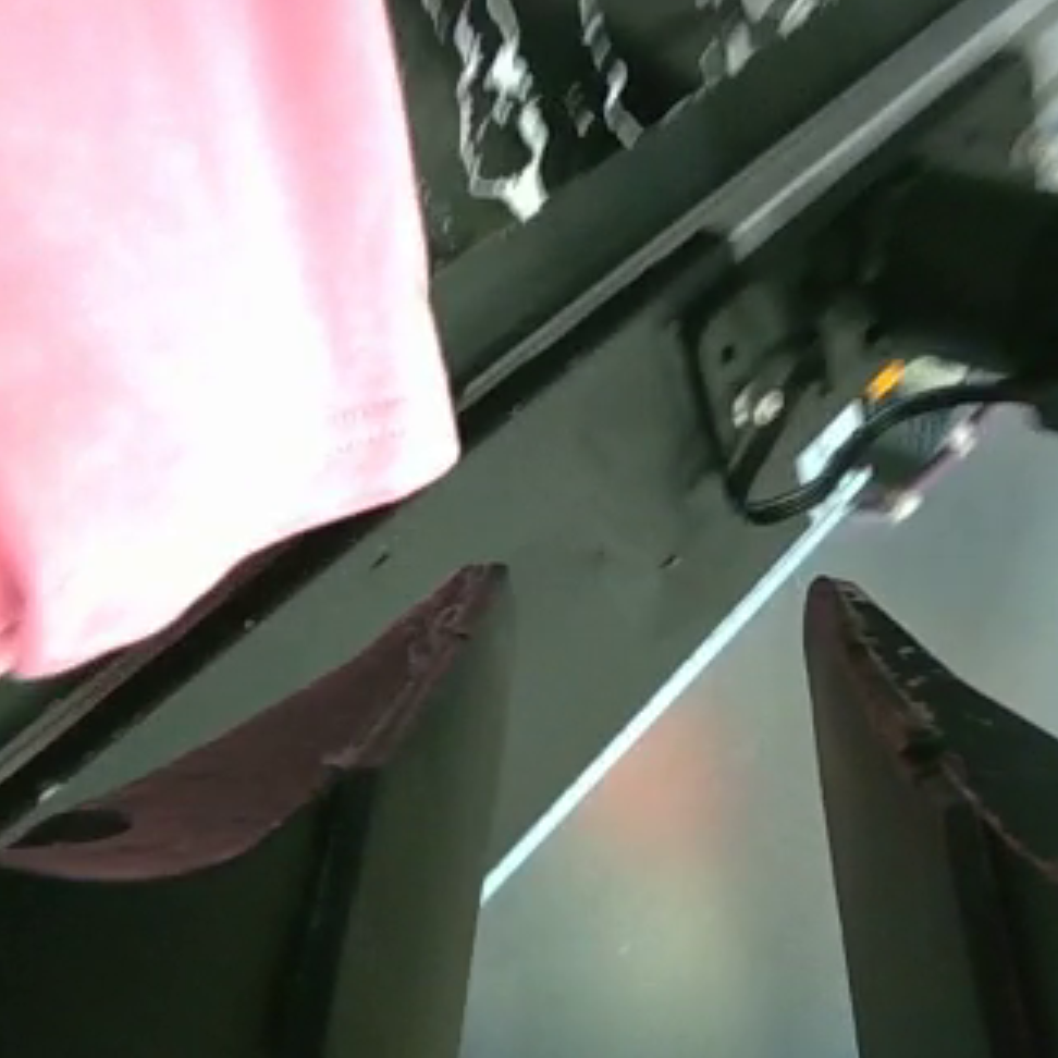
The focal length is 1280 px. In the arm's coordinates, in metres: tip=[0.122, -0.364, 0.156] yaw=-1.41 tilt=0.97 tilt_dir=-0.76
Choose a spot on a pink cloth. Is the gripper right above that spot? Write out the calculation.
Pink cloth: at (27, 275)
Spot straight below the gripper: (102, 387)
Offset right in the picture ~ -0.012 m
Offset up in the picture ~ 0.022 m
Picture right, in the arm's axes = (cos(yaw), sin(yaw)) = (cos(-1.41), sin(-1.41)) = (0.160, -0.987)
Picture up, in the arm's axes = (-sin(yaw), cos(yaw)) = (0.987, 0.160)
Move = offset right * picture right + offset up * picture up = -0.012 * (0.160, -0.987) + 0.022 * (0.987, 0.160) = (0.020, 0.015) m
Target = tip + move = (0.122, -0.364) + (0.020, 0.015) = (0.142, -0.349) m
Distance to move = sqrt(0.020**2 + 0.015**2) = 0.025 m
Lined up (within 0.02 m)? 0.025 >= 0.02, so no
